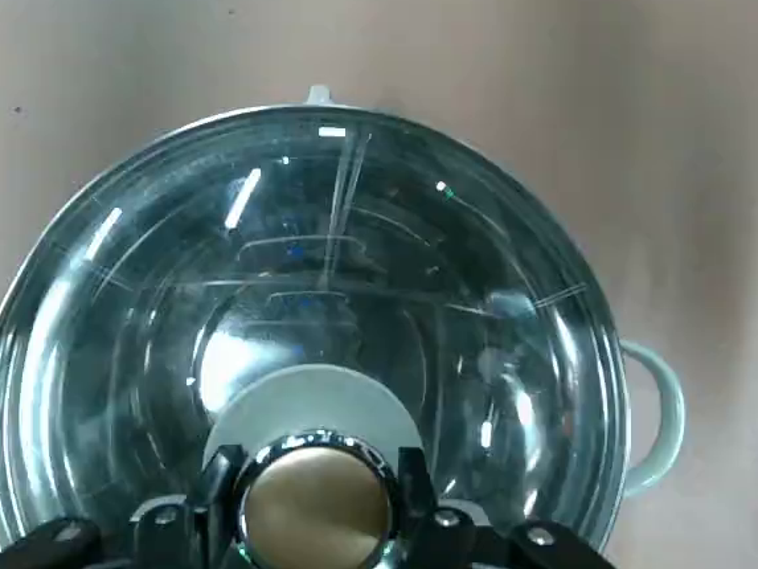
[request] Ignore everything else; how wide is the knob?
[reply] 3.7 centimeters.
